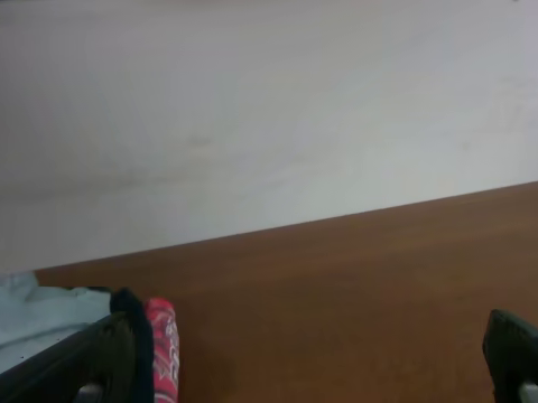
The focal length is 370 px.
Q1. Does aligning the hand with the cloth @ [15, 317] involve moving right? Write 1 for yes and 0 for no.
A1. 0

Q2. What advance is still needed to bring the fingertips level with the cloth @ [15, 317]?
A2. 139 millimeters forward.

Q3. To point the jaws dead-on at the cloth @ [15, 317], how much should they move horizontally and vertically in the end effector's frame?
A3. 228 millimeters left / 130 millimeters down.

